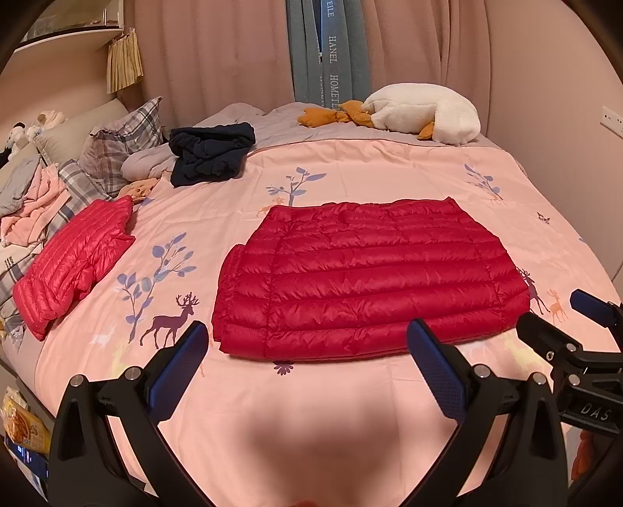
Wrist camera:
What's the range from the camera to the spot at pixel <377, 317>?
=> The spot at pixel <377, 317> lies at roughly 9.5 inches from the camera.
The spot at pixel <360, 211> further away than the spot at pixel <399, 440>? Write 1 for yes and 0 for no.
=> 1
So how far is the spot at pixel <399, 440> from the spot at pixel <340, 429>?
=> Taking depth into account, the spot at pixel <399, 440> and the spot at pixel <340, 429> are 2.6 inches apart.
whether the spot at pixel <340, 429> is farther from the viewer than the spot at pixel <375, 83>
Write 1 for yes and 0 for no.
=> 0
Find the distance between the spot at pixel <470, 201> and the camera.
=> The depth at the spot at pixel <470, 201> is 19.8 inches.
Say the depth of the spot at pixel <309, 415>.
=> The camera sees the spot at pixel <309, 415> at a depth of 8.5 inches.
